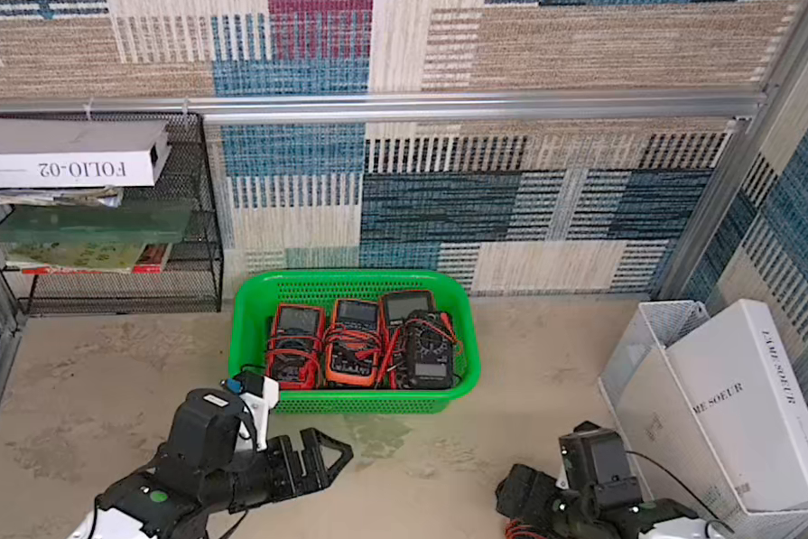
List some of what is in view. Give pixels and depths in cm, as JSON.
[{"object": "red ANENG multimeter", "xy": [401, 306], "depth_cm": 108.5}, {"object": "green book on shelf", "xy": [60, 236], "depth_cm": 95.5}, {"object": "black wire shelf rack", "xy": [198, 272], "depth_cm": 103.4}]
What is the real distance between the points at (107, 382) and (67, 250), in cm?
23.2
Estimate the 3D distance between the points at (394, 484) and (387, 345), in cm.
21.2
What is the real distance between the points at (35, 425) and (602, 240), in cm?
99.5
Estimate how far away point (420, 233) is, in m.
1.167
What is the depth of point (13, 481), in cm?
102.4
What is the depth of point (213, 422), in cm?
62.9
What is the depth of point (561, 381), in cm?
112.5
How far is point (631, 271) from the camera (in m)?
1.233
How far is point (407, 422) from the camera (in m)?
1.066
